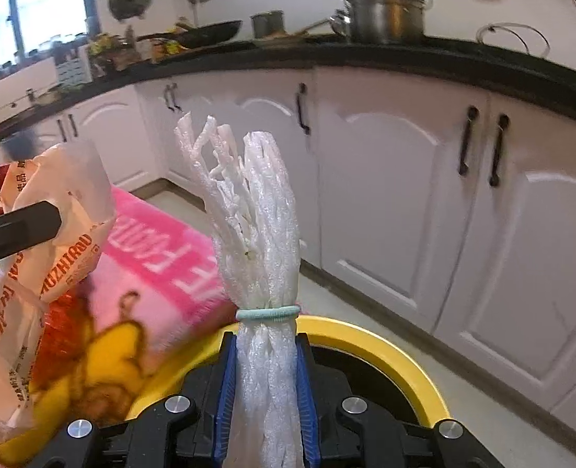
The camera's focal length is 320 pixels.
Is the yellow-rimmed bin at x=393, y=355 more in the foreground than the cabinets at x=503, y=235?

yes

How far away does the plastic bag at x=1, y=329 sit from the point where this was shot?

Roughly 9.4 cm from the viewpoint.

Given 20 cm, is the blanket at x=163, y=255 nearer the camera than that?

no

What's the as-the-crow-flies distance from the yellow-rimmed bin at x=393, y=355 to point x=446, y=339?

Approximately 55.5 cm.

